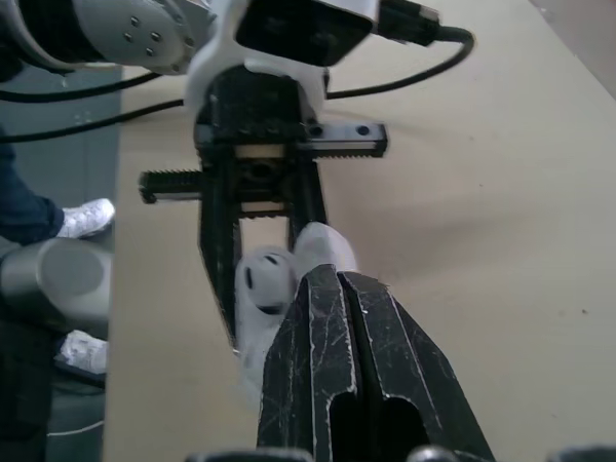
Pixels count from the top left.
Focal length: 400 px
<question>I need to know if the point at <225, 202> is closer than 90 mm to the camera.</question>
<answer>Nope.</answer>
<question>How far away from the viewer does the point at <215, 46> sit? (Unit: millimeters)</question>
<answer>160 mm.</answer>
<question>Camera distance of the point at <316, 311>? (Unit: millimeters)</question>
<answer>72 mm.</answer>
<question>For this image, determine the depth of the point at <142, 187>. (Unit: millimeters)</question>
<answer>174 mm.</answer>
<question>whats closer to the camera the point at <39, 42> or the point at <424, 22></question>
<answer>The point at <424, 22>.</answer>
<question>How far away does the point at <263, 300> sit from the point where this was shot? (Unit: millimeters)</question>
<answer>116 mm.</answer>
